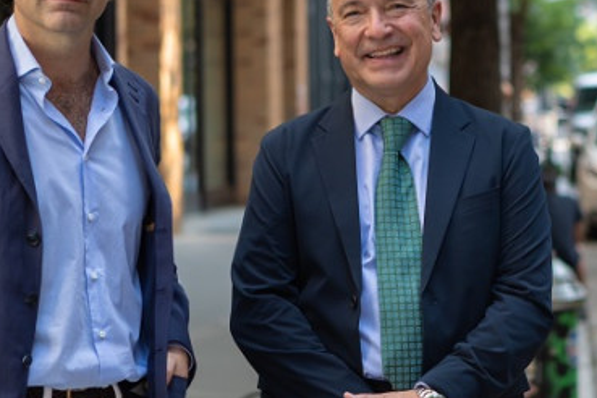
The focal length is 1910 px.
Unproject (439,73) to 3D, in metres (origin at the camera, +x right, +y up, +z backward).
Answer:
(3.43, 3.06, -46.47)

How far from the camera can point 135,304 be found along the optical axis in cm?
358

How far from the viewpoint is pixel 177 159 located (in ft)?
64.3

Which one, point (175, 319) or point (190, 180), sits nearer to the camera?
point (175, 319)

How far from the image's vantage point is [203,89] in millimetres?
24085

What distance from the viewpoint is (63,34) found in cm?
348

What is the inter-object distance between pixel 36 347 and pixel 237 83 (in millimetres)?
22351

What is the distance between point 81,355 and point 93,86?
52 cm

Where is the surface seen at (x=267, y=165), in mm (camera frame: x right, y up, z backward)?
(-62, 68, -3912)

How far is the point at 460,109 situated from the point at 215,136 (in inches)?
834

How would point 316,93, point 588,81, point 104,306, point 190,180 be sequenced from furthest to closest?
point 588,81 → point 316,93 → point 190,180 → point 104,306

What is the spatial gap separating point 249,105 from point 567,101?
58.4 feet

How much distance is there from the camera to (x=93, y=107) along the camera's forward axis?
3564 mm

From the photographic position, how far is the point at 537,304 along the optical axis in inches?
150

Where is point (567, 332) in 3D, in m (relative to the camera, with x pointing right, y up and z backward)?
(1.29, -0.64, -9.10)

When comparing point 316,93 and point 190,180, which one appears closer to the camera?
point 190,180

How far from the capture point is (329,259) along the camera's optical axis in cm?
379

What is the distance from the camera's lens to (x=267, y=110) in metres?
25.5

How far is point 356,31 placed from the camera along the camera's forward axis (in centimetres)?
382

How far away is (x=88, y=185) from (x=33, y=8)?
33 cm

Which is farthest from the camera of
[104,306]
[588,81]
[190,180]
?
[588,81]

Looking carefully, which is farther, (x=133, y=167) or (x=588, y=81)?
(x=588, y=81)

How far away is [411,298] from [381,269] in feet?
0.28
